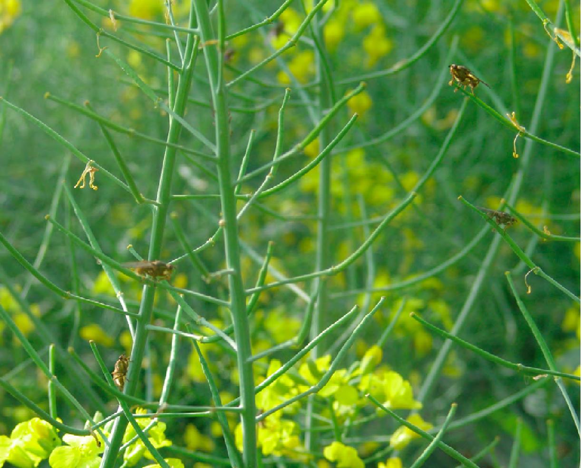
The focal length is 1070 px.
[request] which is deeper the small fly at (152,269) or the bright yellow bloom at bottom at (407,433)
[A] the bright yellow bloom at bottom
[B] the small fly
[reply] A
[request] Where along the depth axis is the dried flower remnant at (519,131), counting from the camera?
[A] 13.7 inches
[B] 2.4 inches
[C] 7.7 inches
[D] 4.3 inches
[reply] C
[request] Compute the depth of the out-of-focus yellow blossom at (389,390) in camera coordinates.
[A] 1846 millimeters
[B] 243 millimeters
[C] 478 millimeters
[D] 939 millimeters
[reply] B
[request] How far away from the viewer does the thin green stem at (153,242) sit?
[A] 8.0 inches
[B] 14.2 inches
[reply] A
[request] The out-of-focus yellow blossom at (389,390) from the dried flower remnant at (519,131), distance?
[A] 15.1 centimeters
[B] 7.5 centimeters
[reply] B
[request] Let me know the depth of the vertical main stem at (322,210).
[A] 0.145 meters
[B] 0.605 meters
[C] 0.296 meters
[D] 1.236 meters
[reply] C
